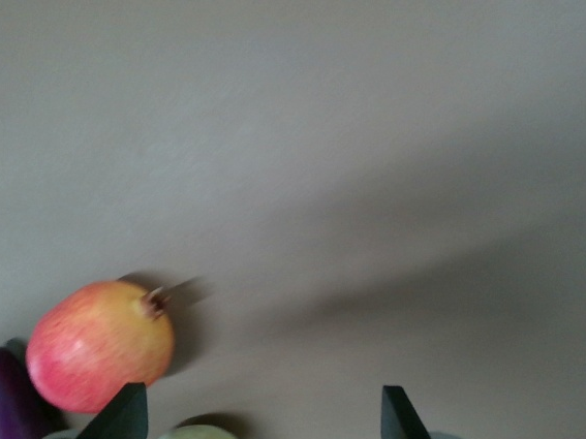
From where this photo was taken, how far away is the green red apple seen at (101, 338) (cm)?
The camera is 20.9 centimeters from the green red apple seen at (101, 338).

